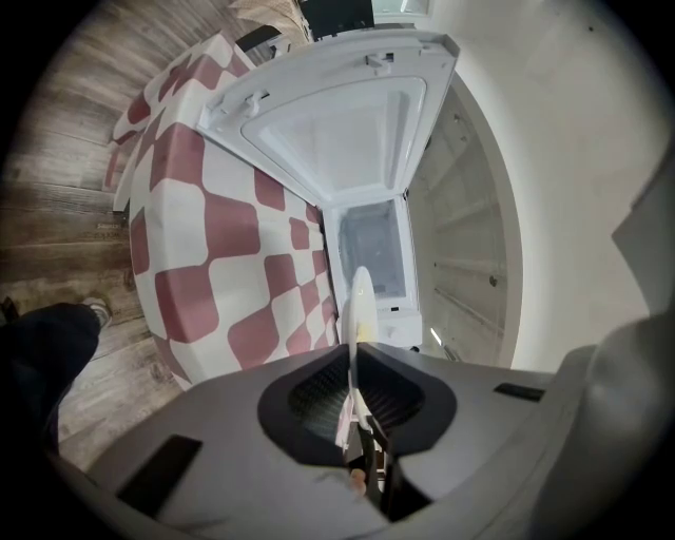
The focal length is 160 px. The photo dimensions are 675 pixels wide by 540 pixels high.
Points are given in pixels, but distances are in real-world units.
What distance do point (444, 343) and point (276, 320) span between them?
5.816m

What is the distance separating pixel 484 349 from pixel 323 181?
4.255m

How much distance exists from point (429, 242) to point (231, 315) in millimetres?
5647

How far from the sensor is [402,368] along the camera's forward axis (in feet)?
0.224

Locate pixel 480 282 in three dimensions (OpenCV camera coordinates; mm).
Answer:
(2883, 326, 2843)

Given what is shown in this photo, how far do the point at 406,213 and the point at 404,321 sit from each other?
28.6cm

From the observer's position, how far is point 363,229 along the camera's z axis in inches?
21.63

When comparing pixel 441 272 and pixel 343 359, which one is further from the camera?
pixel 441 272

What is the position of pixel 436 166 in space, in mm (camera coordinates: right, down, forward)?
(2417, -2747, 3561)

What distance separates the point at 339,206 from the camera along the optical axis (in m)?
0.417

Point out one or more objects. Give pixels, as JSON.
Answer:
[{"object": "microwave", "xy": [371, 247]}, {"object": "plate", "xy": [360, 311]}]

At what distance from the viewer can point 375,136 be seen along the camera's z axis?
0.175m

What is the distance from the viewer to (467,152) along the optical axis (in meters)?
2.258

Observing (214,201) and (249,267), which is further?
(249,267)

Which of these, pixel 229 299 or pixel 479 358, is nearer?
pixel 229 299

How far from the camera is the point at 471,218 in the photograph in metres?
2.852

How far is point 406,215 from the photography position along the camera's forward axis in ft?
1.291

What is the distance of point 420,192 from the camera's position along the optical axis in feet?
15.062
